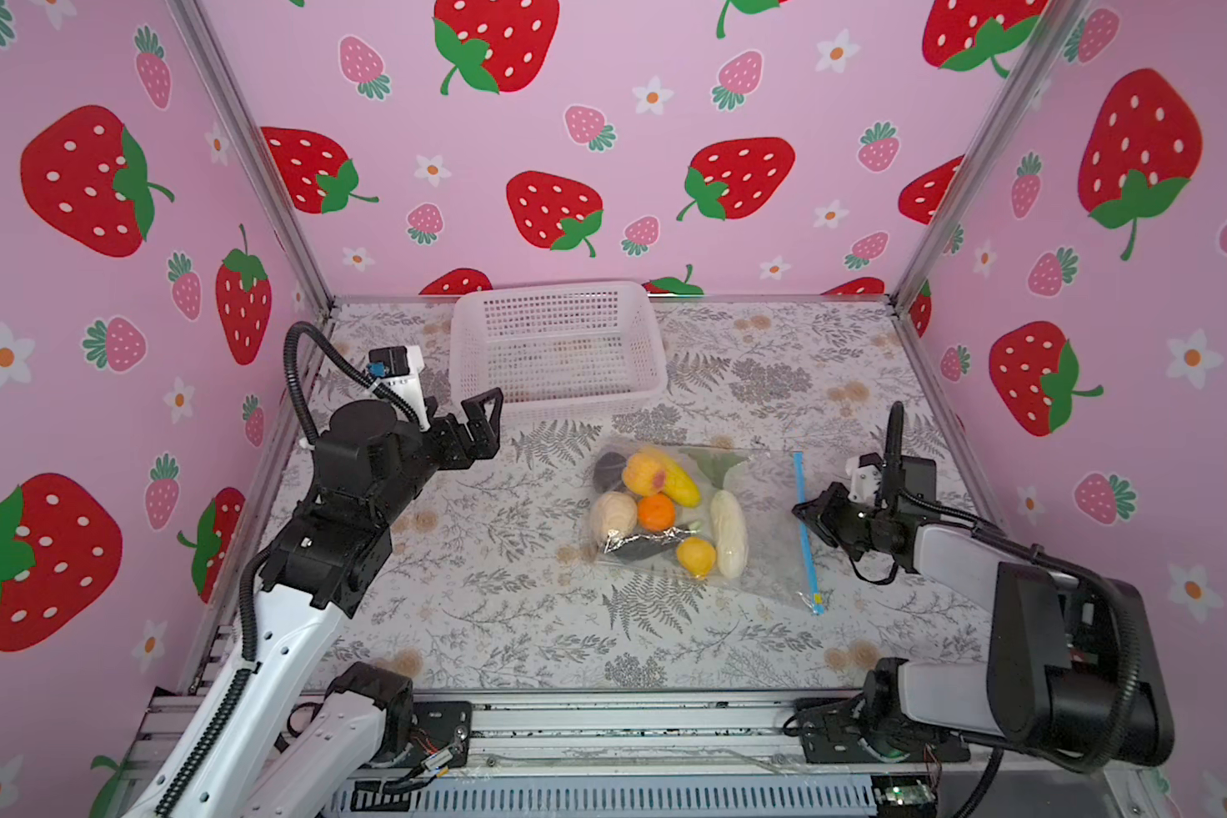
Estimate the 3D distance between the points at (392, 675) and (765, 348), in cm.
83.2
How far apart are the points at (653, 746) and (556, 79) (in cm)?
93.4
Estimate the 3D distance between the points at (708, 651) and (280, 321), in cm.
88.5
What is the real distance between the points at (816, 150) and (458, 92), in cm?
59.9
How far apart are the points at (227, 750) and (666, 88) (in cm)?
94.8
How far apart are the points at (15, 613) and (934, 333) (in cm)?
142.1
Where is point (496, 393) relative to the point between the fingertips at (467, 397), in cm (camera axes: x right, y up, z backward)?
4.0, 0.6, 3.3
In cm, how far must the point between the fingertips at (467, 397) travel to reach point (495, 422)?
7.2
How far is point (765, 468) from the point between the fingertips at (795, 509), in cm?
8.7
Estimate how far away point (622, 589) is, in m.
0.88
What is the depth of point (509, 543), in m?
0.92
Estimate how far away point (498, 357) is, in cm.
114.1
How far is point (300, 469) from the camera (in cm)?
99.9
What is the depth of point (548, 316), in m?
1.15
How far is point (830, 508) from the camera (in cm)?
83.3
